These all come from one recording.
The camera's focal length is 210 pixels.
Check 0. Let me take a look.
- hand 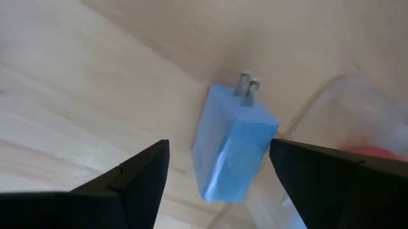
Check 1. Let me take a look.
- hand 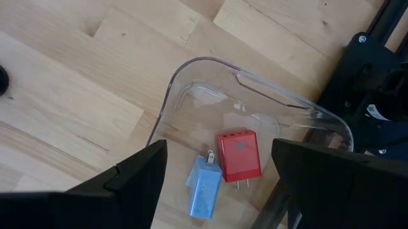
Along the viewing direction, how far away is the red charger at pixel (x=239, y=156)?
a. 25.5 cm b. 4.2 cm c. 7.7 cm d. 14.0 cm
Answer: a
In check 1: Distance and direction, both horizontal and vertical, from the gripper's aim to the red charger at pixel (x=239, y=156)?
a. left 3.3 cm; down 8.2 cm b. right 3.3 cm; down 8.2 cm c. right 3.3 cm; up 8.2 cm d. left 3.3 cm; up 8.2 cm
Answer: b
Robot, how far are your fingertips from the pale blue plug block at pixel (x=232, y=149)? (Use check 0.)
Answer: 0.9 cm
